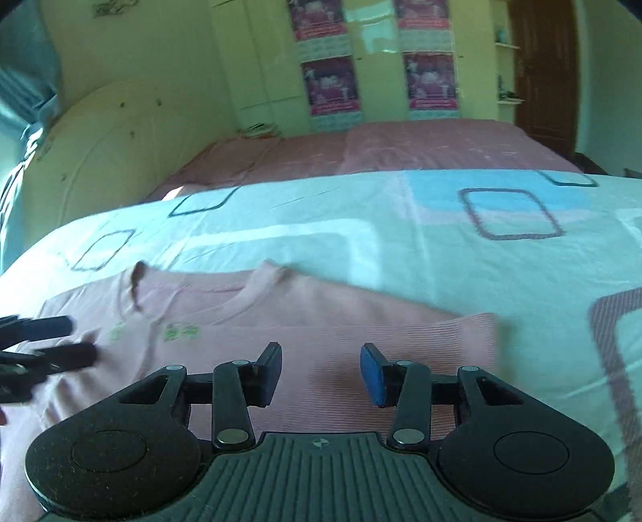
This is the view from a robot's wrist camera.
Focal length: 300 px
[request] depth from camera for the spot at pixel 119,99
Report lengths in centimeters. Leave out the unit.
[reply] 97.6
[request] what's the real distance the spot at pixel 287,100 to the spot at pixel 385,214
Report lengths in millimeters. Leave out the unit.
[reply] 2208
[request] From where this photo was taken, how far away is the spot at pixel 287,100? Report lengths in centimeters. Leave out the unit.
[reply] 204.6
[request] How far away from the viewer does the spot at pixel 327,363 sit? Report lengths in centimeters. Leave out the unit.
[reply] 18.4
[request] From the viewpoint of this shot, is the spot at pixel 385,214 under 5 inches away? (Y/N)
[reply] N.
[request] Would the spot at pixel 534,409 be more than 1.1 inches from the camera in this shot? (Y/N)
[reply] Y.
